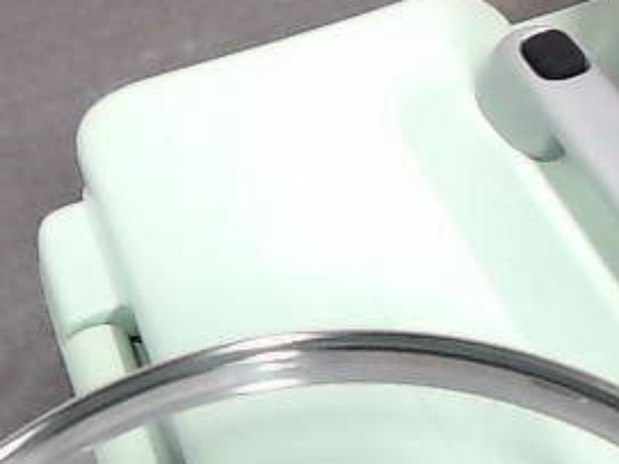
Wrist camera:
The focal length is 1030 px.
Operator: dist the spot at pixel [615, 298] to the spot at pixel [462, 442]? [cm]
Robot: 7.0 centimetres
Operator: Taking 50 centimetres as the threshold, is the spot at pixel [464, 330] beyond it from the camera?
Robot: no
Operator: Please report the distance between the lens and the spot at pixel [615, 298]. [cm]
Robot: Close to 30.4 centimetres.
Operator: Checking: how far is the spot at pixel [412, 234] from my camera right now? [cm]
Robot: About 32.7 centimetres from the camera.
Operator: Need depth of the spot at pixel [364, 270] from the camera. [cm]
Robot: 31.8 centimetres, roughly.
